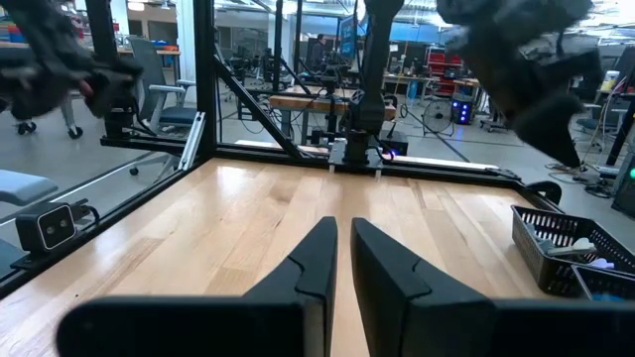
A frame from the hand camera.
Which one is more distant from the lens: the spot at x=408, y=295 or the spot at x=413, y=218? -> The spot at x=413, y=218.
I'd like the distance from the camera to the spot at x=339, y=268. In inches, please. -> 16in.
Tell me the distance from the viewpoint to the spot at x=478, y=208. In inches, please. -> 24in.
Determine the distance from the spot at x=413, y=218 to the spot at x=449, y=168. In inches, please. -> 12in.
Could you estimate how much farther the spot at x=609, y=193 is from the camera than the spot at x=449, y=168? In inches, please. -> 102in.
Any idea how far the spot at x=339, y=268 is from the spot at x=118, y=288? In inches, please. -> 10in.
